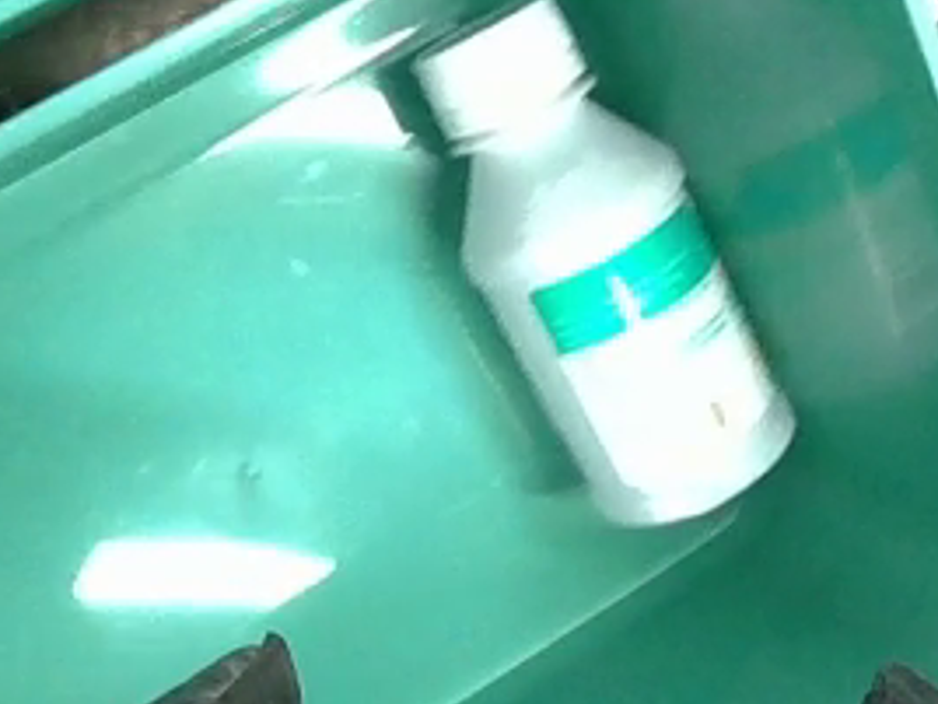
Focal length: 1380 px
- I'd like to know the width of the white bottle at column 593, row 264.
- Approx. 4.2 centimetres
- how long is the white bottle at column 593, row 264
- Approx. 9.8 centimetres
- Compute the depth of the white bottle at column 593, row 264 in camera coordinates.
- Approx. 25.0 centimetres
